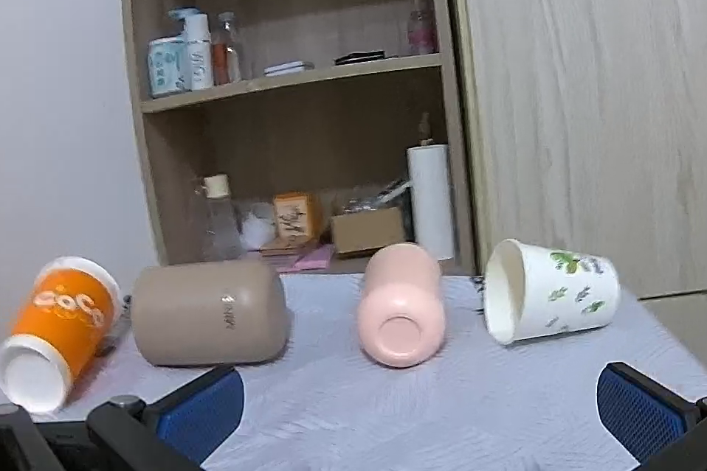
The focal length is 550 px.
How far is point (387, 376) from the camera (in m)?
0.351
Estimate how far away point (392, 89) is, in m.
1.010
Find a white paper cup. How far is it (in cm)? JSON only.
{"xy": [541, 292], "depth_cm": 34.9}
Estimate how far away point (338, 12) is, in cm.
97.7
